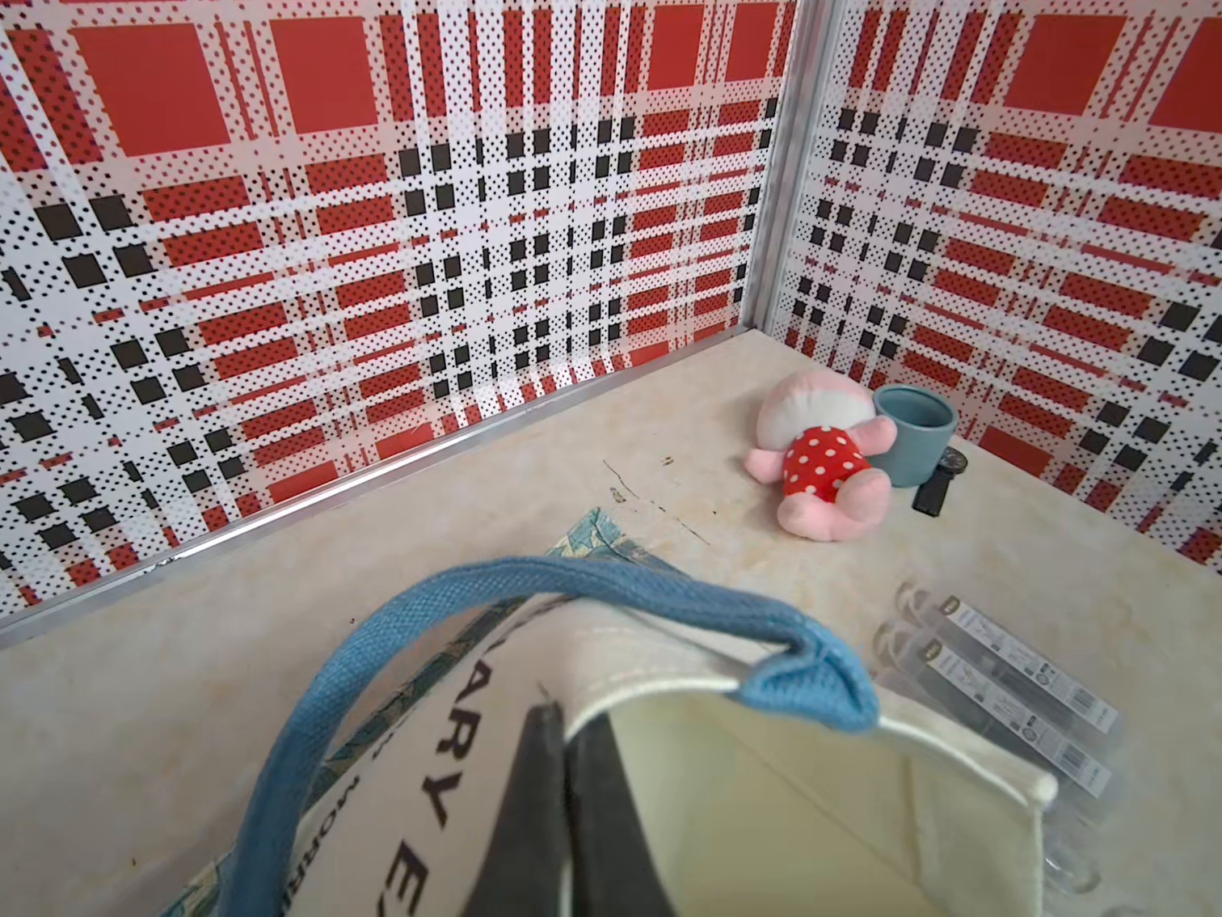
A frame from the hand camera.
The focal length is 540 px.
Measured across, the red dotted dress seen at [826, 457] comes to 7 centimetres.
The depth of the red dotted dress seen at [826, 457] is 50 centimetres.
The 3D distance between the blue strap seen at [842, 699] and the red dotted dress seen at [826, 457] comes to 44 centimetres.
